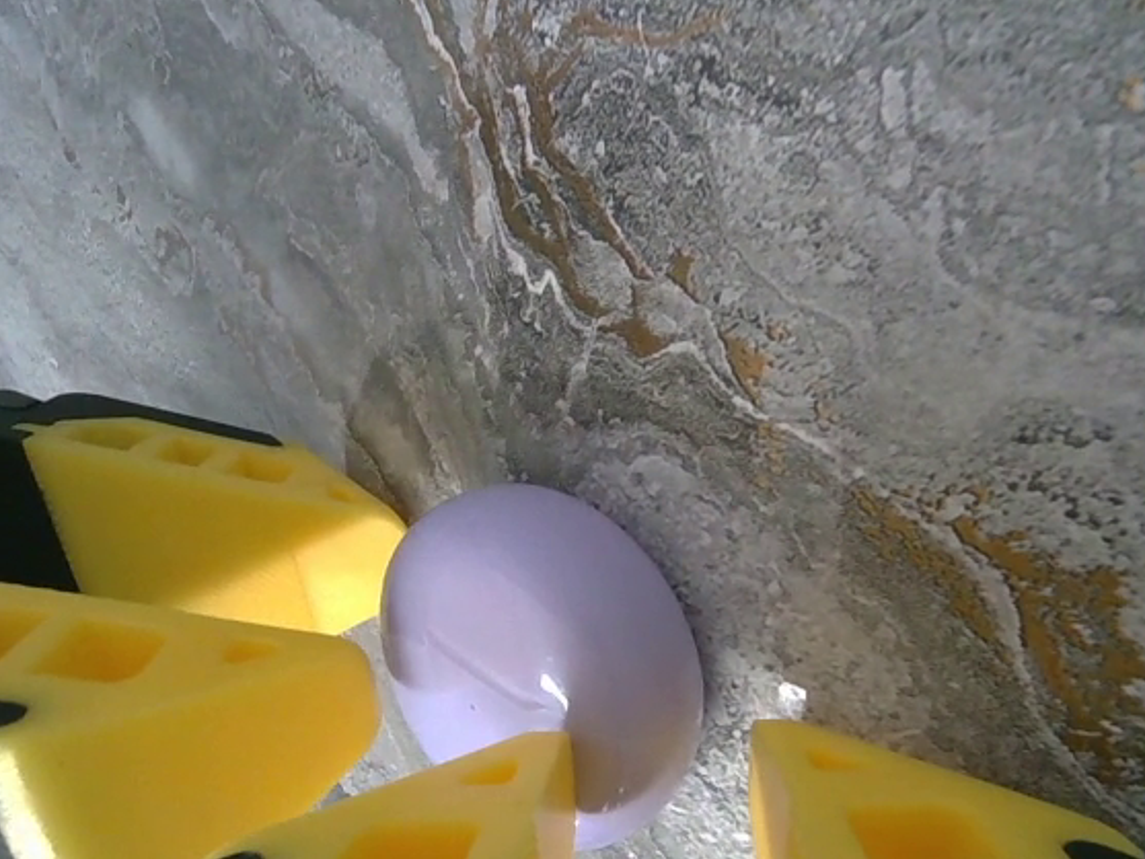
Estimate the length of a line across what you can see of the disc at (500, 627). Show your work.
Actual size ≈ 4.7 cm
Opposite edges: (391, 562), (696, 745)
Size in pixels = √((696 − 391)² + (745 − 562)²) = 356 px
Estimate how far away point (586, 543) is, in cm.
10.0
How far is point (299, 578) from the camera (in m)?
0.136
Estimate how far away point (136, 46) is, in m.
0.170
